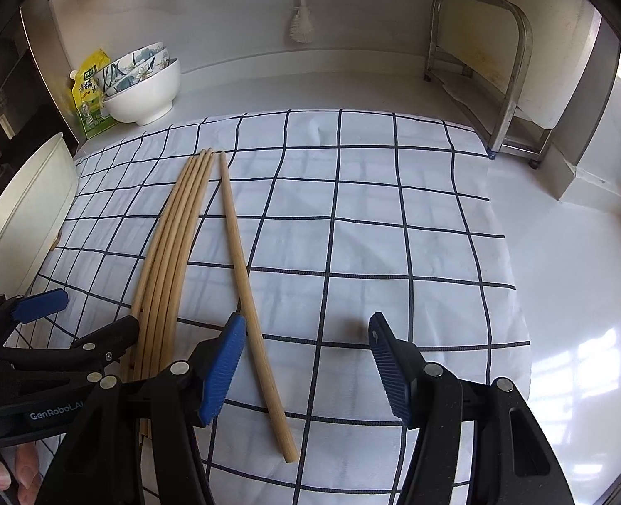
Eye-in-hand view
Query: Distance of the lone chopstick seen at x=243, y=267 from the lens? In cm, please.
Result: 14.8
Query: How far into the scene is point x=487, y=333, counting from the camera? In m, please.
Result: 0.113
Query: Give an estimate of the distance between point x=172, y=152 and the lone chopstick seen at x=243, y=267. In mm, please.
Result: 176
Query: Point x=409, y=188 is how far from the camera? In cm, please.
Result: 17.7
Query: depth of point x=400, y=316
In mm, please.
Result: 127
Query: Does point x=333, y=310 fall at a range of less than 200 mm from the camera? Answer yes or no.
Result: yes
